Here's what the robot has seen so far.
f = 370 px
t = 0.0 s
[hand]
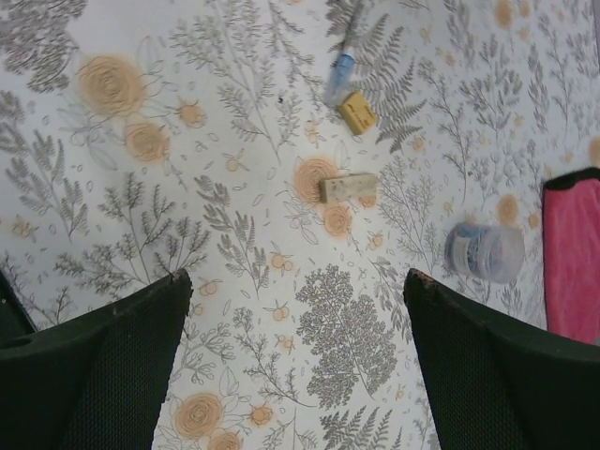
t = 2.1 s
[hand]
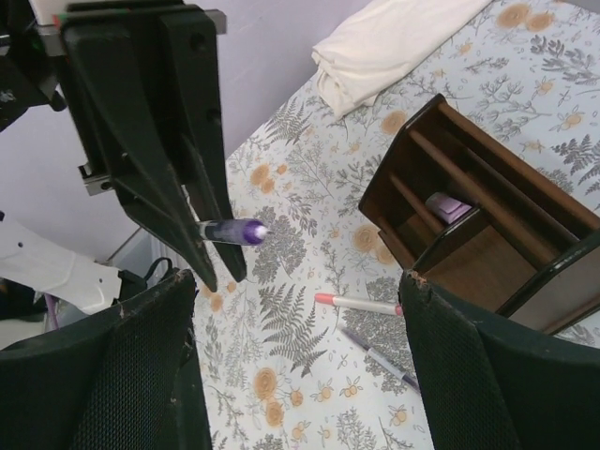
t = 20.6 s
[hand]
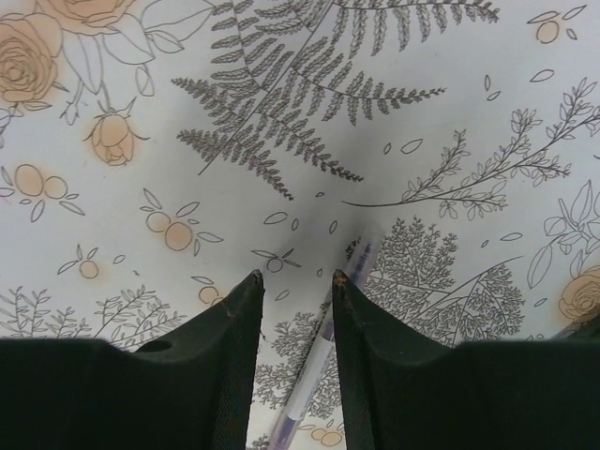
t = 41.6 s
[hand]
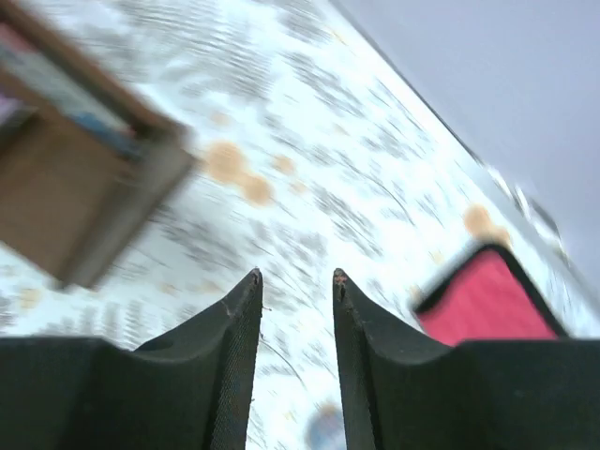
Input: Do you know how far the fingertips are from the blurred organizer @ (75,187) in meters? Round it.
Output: 0.18 m
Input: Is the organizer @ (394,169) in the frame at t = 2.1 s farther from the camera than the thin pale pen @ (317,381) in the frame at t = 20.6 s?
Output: yes
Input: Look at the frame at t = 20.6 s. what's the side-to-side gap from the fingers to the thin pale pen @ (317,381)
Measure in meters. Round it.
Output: 0.01 m right
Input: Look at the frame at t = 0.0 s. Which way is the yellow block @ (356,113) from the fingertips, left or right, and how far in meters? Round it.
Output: 0.05 m right
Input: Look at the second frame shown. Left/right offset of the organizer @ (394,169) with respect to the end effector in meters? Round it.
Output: 0.10 m right
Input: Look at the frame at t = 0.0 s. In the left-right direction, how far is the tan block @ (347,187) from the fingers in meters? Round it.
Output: 0.04 m right
